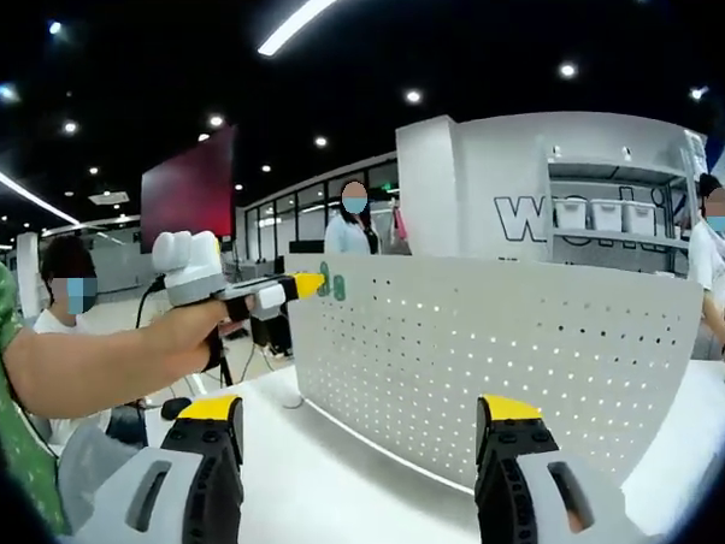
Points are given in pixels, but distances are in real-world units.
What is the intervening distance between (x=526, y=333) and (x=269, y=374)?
28.14 inches

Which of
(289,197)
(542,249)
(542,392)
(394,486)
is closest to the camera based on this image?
(542,392)

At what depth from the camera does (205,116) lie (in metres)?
2.282

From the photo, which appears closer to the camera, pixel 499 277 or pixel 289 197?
pixel 499 277

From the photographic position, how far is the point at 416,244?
9.130 feet

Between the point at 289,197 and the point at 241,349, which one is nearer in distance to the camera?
the point at 241,349

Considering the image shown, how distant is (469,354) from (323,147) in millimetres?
4332

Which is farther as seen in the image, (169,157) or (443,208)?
(443,208)

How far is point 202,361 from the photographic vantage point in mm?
211

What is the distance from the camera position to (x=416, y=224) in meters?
2.762

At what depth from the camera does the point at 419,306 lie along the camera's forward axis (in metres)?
0.322

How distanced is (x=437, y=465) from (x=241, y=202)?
6816 mm

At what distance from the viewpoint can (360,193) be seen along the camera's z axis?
1.807 m

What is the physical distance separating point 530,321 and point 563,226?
6.329ft

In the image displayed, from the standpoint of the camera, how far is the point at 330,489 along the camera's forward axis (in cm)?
30.4

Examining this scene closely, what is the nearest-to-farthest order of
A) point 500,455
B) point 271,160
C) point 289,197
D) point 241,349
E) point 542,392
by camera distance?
1. point 500,455
2. point 542,392
3. point 241,349
4. point 271,160
5. point 289,197

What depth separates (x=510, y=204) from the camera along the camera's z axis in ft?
7.395

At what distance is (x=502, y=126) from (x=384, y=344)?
9.447 feet

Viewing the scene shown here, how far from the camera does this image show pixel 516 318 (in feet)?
0.766

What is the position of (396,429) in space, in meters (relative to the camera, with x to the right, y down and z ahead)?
(0.059, 0.265, 0.369)

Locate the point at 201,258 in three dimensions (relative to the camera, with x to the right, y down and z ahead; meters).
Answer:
(-0.155, -0.015, 0.210)

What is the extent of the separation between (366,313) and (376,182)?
391.6 centimetres

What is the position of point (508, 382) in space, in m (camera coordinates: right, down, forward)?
(0.171, 0.126, 0.240)
